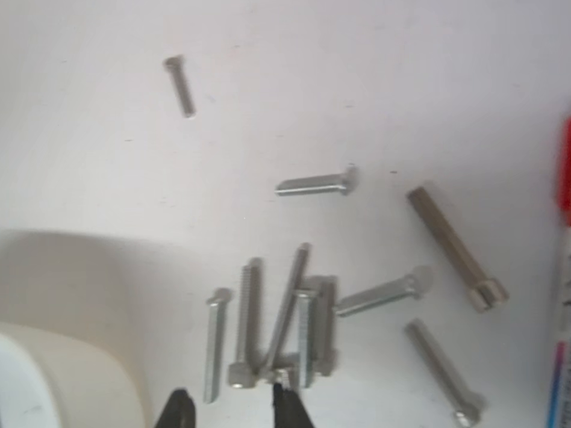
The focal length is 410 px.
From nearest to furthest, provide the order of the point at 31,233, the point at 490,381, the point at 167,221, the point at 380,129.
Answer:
1. the point at 490,381
2. the point at 380,129
3. the point at 167,221
4. the point at 31,233

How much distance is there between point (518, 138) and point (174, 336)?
165 millimetres

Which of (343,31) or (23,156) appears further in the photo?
(23,156)

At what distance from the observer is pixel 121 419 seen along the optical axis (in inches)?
6.85

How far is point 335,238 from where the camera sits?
18.1 centimetres

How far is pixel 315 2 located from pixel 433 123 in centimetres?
8.1

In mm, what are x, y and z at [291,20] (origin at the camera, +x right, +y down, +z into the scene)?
(2, -92, 202)

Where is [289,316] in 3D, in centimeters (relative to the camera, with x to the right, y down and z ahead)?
(0.0, 4.1, 18.0)

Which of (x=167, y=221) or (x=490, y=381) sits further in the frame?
(x=167, y=221)

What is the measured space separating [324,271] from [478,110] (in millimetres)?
86

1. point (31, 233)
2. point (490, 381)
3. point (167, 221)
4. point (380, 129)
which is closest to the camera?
point (490, 381)

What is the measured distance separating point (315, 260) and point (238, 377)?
0.186ft

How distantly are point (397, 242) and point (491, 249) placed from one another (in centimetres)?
3.2

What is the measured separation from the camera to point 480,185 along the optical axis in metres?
0.169

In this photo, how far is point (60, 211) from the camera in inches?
8.82

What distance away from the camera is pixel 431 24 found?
7.22 inches

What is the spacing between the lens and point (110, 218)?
0.213 metres

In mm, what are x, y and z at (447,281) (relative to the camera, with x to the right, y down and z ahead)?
(59, 23, 168)

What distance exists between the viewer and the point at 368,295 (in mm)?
174

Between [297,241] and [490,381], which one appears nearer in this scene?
[490,381]

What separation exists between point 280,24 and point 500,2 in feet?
0.309

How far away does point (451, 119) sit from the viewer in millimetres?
176

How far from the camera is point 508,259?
163 millimetres
